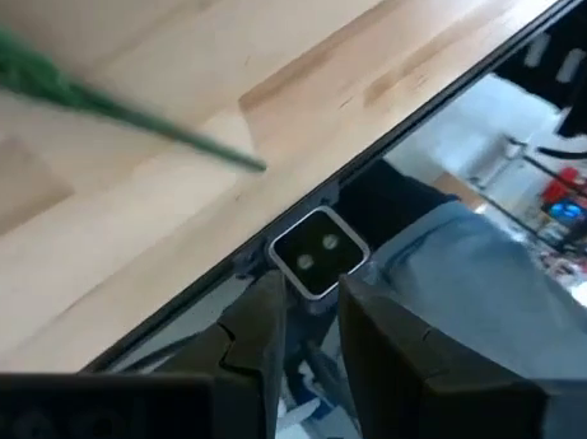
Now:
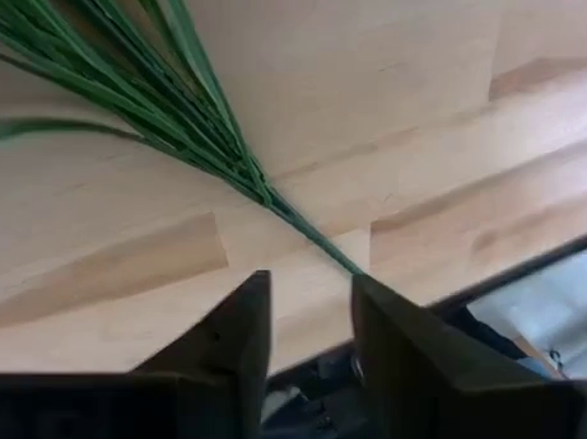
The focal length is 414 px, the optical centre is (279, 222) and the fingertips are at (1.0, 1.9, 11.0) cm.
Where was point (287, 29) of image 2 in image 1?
out of view
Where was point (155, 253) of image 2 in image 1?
out of view
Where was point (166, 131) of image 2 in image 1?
out of view
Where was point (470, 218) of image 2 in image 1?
[355, 67]
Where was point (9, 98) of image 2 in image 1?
out of view
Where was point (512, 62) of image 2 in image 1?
out of view
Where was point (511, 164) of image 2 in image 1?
out of view
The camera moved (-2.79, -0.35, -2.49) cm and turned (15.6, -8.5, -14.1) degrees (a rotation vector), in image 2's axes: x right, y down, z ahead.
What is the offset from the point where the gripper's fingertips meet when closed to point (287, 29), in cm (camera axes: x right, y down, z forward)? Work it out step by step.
Same point in image 1: out of view, so can't triangulate
Depth by eye ≈ 12.4 cm
Right of the camera = (x - centre x) × depth / focal length = (287 - 279) × 12.4 / 414 = 0.2 cm
Down from the camera = (y - centre y) × depth / focal length = (29 - 222) × 12.4 / 414 = -5.8 cm
From the fingertips = (right, down, depth) - fingertips = (0.2, -5.8, 12.4) - (1.0, 1.9, 11.0) = (-0.8, -7.7, 1.4) cm
Is that point where the fingertips would close? no
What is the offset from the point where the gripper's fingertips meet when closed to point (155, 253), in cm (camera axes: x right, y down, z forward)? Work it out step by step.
Same point in image 1: out of view, so can't triangulate
Depth by eye ≈ 15.8 cm
Right of the camera = (x - centre x) × depth / focal length = (155 - 279) × 15.8 / 414 = -4.7 cm
Down from the camera = (y - centre y) × depth / focal length = (253 - 222) × 15.8 / 414 = 1.2 cm
From the fingertips = (right, down, depth) - fingertips = (-4.7, 1.2, 15.8) - (1.0, 1.9, 11.0) = (-5.7, -0.7, 4.8) cm
Is that point where the fingertips would close? no
